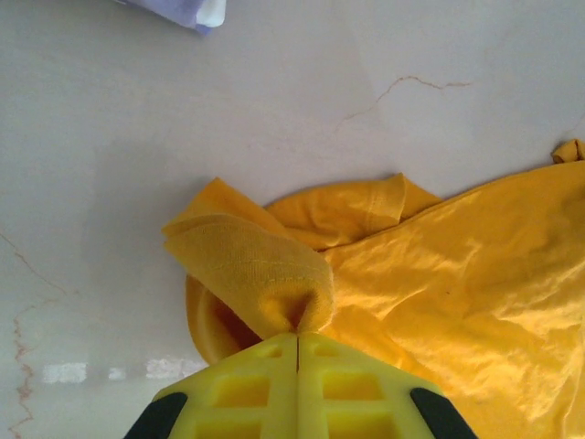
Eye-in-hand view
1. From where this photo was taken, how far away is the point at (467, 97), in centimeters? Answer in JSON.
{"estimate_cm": 27.7}
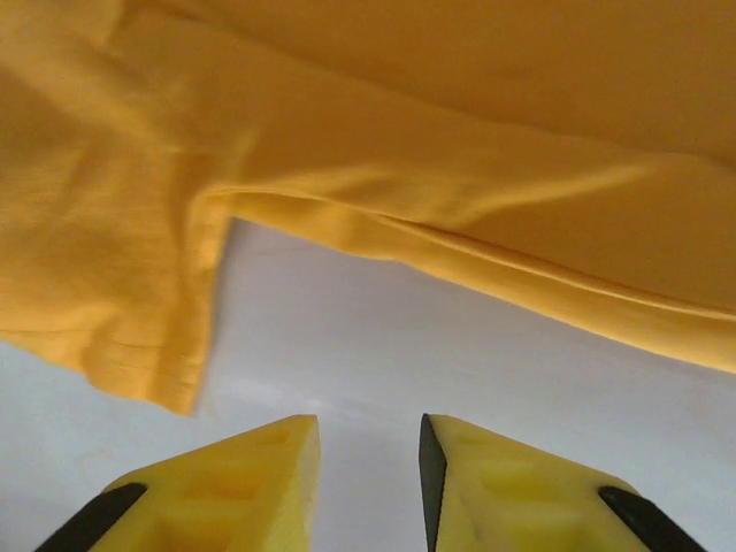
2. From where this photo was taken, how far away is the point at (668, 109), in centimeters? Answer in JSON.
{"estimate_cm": 11.0}
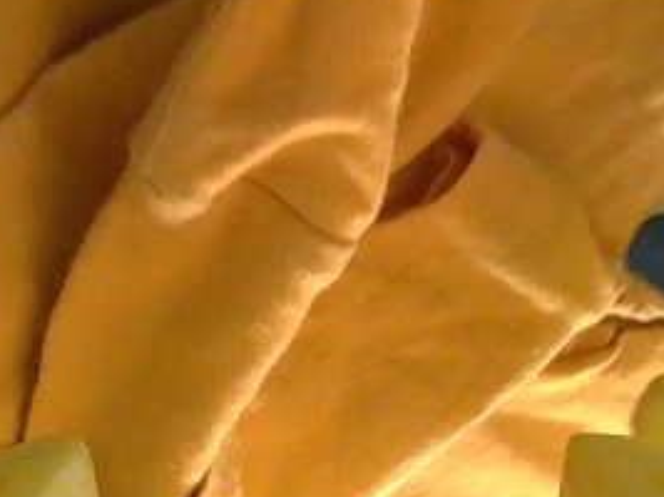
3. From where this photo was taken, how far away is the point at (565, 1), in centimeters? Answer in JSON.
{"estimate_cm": 21.1}
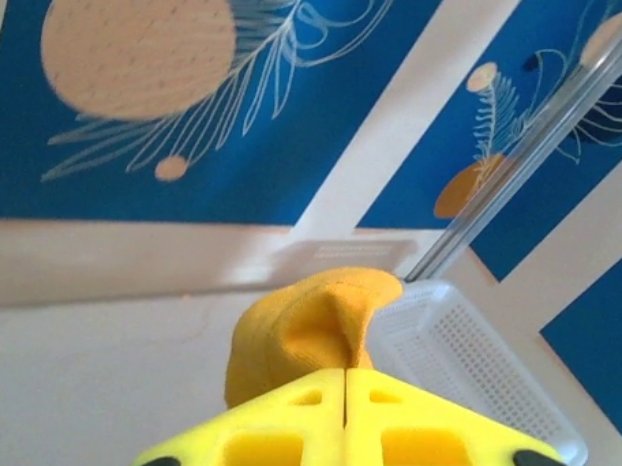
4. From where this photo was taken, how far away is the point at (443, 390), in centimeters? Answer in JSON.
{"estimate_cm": 89.5}
